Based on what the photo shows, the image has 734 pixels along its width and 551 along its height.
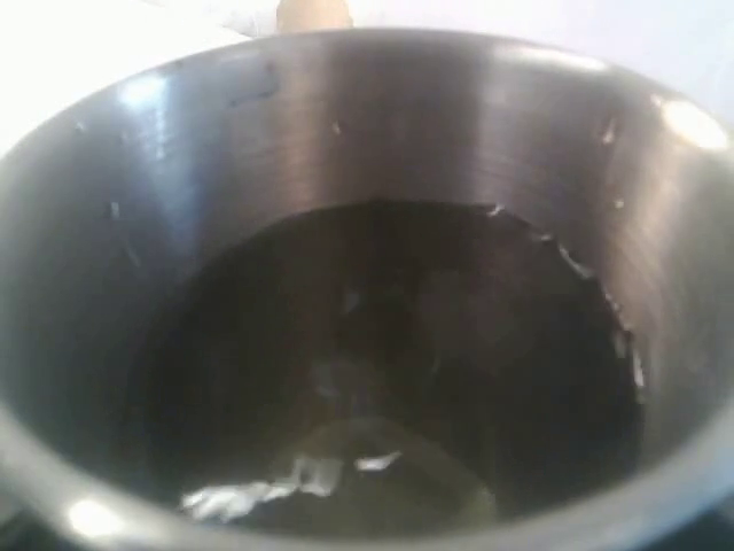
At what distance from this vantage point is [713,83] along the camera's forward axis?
0.419 meters

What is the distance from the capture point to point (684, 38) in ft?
1.359

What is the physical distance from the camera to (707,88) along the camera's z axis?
42.4 cm
